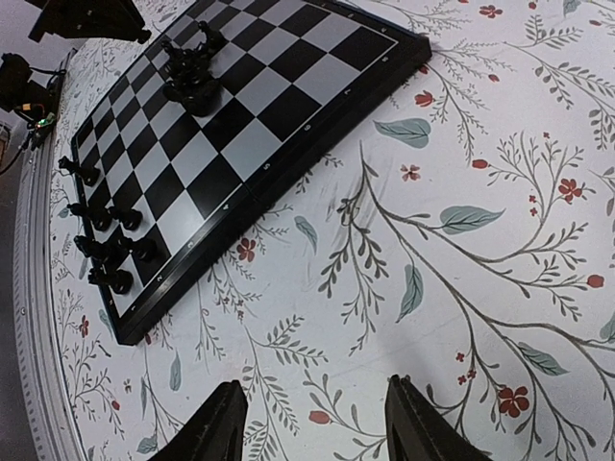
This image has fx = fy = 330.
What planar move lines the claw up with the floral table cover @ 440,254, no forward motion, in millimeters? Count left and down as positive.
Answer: -62, -13
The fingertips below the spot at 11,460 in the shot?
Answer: no
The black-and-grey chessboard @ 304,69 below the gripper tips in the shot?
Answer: no
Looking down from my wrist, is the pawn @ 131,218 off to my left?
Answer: yes
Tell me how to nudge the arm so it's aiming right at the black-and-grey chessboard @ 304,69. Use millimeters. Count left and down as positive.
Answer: 4, -97
